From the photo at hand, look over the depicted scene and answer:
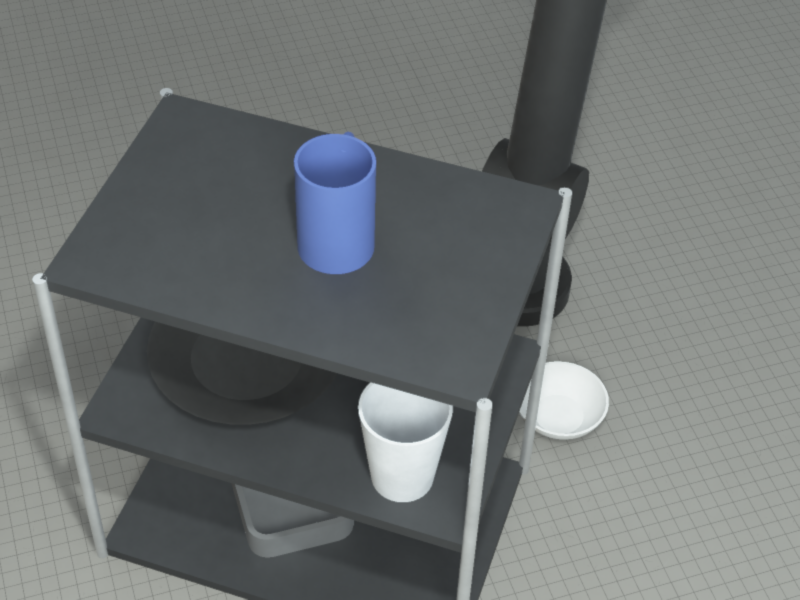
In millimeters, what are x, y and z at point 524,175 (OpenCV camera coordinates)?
(149, -149, 1801)

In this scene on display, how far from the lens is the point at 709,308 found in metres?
1.980

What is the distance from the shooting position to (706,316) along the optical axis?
197.0 centimetres

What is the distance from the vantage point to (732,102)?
7.390 feet

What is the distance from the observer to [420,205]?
56.55 inches

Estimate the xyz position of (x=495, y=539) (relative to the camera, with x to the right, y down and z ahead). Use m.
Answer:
(0.109, 0.273, 1.720)

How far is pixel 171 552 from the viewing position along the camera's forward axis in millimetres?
1697

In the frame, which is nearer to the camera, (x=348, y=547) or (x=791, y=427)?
(x=348, y=547)

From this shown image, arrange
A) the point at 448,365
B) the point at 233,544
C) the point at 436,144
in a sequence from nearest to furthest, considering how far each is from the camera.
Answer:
the point at 448,365 < the point at 233,544 < the point at 436,144

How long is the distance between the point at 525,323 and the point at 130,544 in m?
0.578

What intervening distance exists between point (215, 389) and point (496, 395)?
0.958 feet

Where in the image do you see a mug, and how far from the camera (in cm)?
(335, 212), 131.5 cm

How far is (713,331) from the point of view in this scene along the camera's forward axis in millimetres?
1954

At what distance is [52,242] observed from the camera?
6.653 feet

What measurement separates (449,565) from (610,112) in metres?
0.827

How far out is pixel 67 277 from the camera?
4.475 feet

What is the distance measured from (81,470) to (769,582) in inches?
30.56
